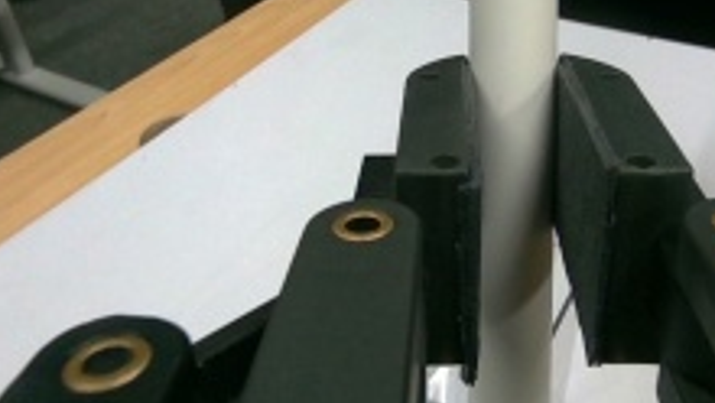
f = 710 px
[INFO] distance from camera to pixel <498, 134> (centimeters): 9
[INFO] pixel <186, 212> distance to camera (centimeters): 42
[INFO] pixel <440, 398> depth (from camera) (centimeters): 31
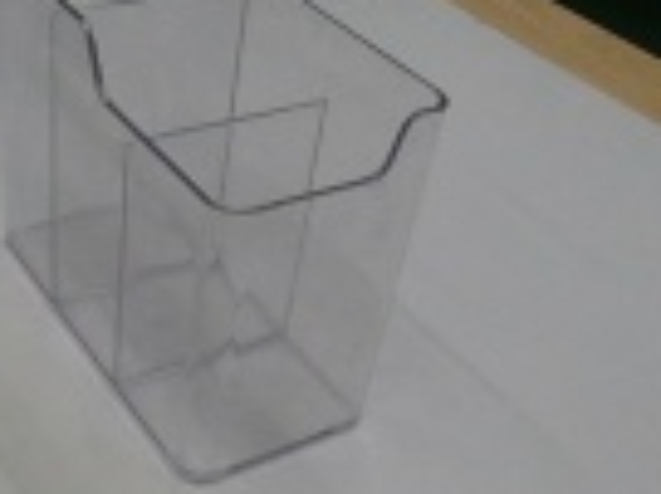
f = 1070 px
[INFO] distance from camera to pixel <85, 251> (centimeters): 29
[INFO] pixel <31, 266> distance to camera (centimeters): 33
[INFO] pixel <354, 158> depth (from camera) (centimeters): 28
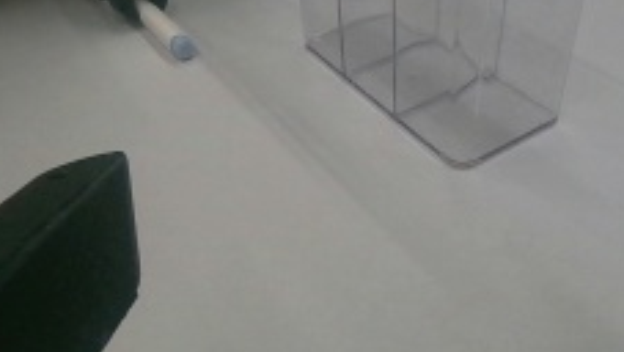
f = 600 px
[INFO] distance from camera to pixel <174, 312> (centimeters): 20
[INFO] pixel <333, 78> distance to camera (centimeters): 29
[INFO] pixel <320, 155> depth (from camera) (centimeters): 25
